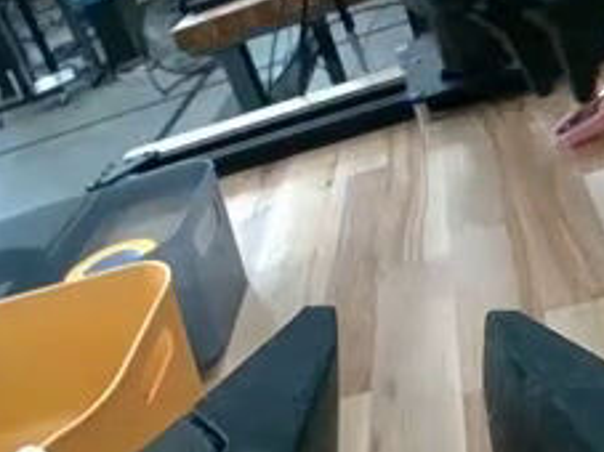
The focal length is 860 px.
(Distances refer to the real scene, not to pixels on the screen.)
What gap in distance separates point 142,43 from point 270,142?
14.821ft

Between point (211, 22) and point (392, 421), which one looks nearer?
point (392, 421)

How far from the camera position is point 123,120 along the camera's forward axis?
442.9 centimetres

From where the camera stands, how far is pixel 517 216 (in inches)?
20.77

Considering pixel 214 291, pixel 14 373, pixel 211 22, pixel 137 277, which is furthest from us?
pixel 211 22

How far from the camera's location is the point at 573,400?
0.077m

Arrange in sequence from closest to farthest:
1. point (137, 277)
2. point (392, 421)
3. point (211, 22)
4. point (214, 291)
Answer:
point (392, 421)
point (137, 277)
point (214, 291)
point (211, 22)

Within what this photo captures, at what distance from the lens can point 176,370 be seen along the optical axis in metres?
0.408

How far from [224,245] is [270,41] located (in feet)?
4.567

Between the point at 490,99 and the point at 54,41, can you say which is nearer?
the point at 490,99

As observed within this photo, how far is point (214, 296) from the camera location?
518 millimetres

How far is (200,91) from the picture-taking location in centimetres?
448.1

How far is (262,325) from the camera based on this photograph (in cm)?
52.3

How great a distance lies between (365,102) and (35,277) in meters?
0.338

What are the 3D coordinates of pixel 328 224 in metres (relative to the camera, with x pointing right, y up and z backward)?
(0.019, 0.001, -0.620)

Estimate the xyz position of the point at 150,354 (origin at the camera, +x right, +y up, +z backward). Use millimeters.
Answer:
(-66, -56, -382)

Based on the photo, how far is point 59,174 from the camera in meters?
3.977

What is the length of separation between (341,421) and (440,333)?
73 mm

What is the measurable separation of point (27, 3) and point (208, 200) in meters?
4.915

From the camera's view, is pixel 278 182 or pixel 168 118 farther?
pixel 168 118

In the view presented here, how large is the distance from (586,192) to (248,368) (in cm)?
47.2

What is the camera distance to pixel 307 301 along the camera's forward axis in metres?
0.526

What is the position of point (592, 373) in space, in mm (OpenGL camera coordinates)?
(28, -14, -83)
